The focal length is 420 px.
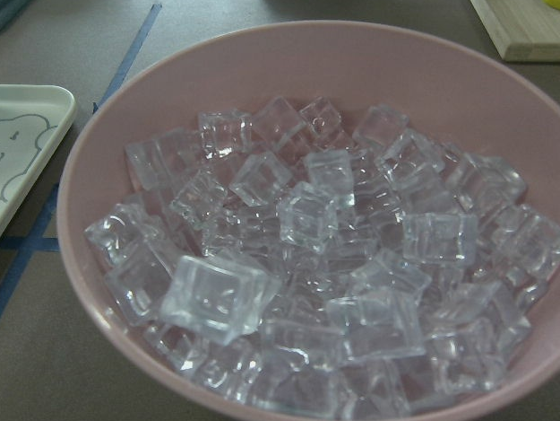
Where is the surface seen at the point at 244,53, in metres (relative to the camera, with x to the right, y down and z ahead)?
(-0.019, -0.084, 0.225)

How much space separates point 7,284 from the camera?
23.8 centimetres

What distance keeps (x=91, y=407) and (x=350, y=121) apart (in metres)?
0.202

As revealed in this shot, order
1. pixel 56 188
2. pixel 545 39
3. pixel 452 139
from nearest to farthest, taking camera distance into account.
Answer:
pixel 452 139
pixel 56 188
pixel 545 39

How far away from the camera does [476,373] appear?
0.132m

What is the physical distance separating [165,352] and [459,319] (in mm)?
103

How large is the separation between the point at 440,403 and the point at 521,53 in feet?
1.143

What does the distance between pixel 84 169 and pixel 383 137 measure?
0.154 metres

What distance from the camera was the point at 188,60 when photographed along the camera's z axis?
0.698 feet

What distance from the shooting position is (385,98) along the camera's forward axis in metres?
0.237

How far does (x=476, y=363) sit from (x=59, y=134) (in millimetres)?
304

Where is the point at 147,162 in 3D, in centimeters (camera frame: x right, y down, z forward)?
(-6.3, -2.3, 19.9)

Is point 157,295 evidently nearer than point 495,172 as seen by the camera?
Yes

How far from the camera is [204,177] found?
19.8 centimetres

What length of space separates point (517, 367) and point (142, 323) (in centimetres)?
12.1

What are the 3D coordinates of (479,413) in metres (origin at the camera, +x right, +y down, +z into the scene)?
(0.048, 0.049, 0.100)

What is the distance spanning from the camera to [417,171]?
0.206 m

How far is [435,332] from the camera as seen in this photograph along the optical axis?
14.3 centimetres

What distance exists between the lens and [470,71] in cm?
20.1

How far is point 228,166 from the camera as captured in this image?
0.223 metres

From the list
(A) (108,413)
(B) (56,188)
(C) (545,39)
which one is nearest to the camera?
(A) (108,413)

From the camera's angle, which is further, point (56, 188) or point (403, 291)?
point (56, 188)

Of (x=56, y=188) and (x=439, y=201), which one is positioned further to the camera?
(x=56, y=188)
